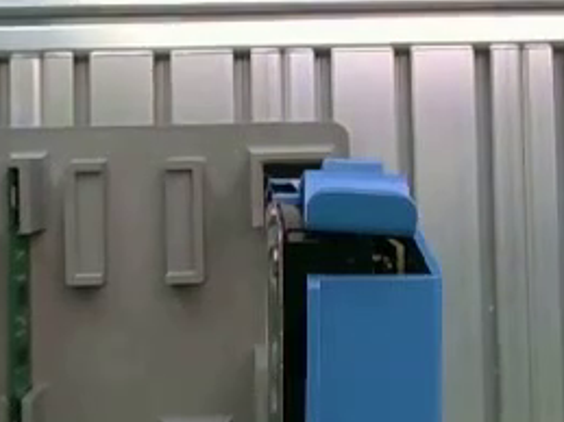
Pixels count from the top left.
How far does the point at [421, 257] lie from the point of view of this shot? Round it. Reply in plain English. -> The image puts the point at [421, 257] at a depth of 13 centimeters.
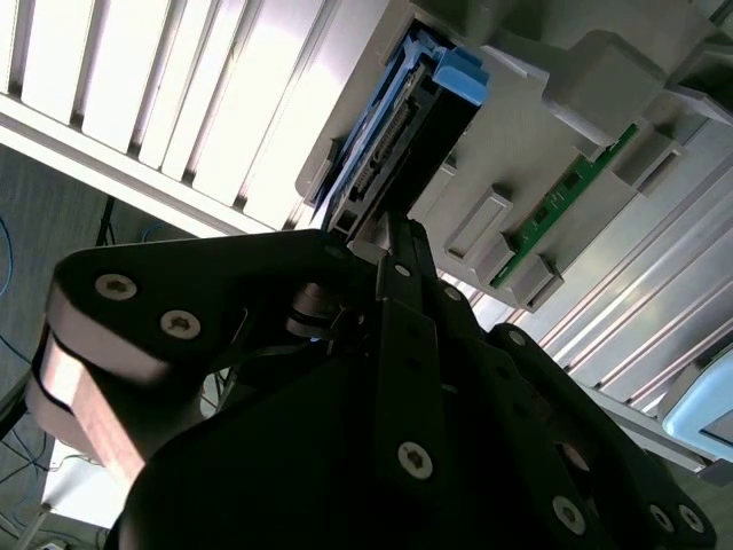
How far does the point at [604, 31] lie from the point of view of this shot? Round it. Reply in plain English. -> The image puts the point at [604, 31] at a depth of 15 centimeters.
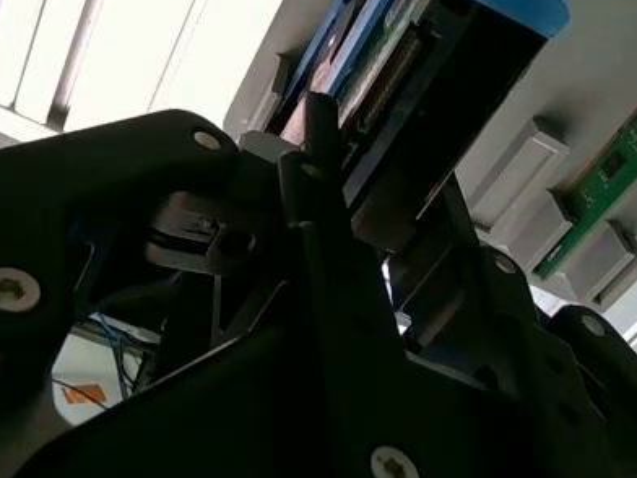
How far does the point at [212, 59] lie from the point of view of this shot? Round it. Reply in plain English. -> The image puts the point at [212, 59] at a depth of 27 centimeters.
